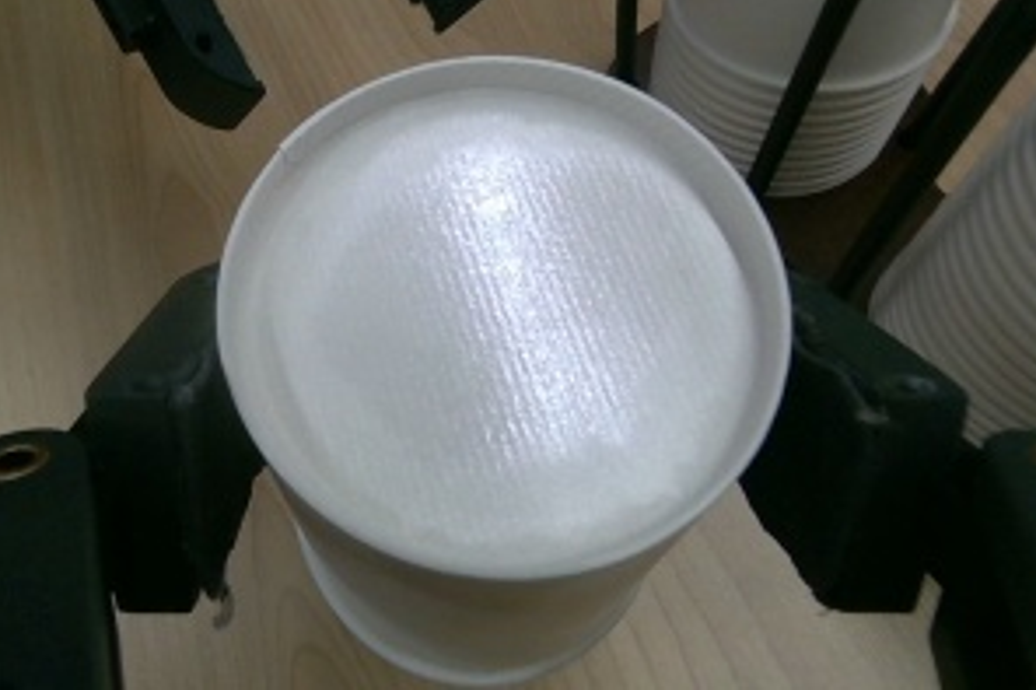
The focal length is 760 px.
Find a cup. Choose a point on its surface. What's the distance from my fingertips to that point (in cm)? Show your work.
Where the fingertips would meet: pixel (485, 313), depth ≈ 11.2 cm
Cup: pixel (502, 306), depth ≈ 7.7 cm
Ahead = object depth - fingertip depth = 7.7 - 11.2 = -3.5 cm
Right of the fingertips ≈ -0.1 cm
Down from the fingertips ≈ -0.3 cm
Straight-line distance = √(ahead² + right² + down²) = √((-3.5)² + (-0.1)² + (-0.3)²) = 3.5 cm
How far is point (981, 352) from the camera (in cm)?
16.6
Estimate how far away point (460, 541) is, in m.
0.067
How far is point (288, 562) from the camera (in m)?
0.214
